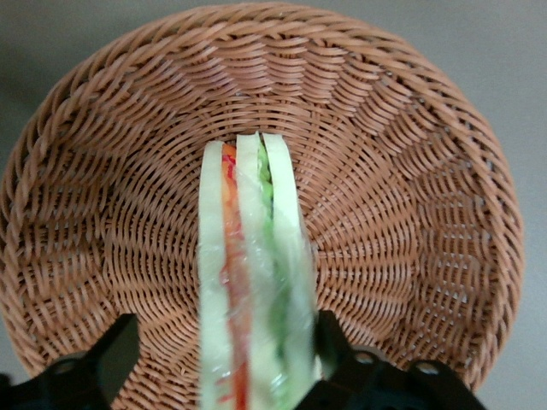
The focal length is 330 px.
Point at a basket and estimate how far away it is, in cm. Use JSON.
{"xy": [409, 171], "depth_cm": 20.7}
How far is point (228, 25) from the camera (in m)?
0.16
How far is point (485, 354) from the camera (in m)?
0.19
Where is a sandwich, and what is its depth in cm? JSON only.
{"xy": [248, 222], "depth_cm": 15.7}
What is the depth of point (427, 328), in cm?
22.1
